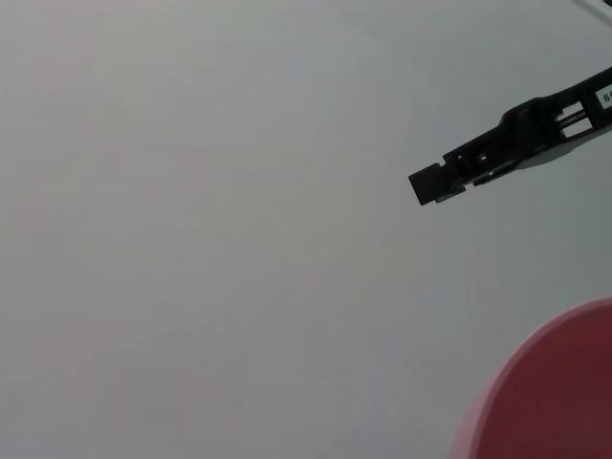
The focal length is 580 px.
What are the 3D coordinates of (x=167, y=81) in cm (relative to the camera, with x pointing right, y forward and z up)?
(-15.3, 68.1, 17.5)

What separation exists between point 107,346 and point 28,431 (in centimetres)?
10.0

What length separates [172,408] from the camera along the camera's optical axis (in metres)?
0.56

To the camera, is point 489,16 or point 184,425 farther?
point 489,16

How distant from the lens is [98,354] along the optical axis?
0.57 m

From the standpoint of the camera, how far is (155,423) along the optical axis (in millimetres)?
553

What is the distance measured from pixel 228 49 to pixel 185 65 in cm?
5.5

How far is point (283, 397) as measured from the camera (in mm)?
569

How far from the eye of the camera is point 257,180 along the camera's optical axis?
0.65 m

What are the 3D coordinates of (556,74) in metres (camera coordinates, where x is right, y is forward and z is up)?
(0.323, 0.742, 0.199)

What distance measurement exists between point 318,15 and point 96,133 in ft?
1.02

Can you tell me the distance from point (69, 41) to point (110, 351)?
14.55 inches

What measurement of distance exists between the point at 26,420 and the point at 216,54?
44.5 cm

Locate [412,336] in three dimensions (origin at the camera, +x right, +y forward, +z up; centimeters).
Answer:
(11.6, 60.0, -10.7)

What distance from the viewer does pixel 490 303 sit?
619 mm

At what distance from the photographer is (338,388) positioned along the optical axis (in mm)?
576

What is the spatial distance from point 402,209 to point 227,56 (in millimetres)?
279

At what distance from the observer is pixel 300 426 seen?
56.1cm

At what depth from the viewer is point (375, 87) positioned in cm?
70.5
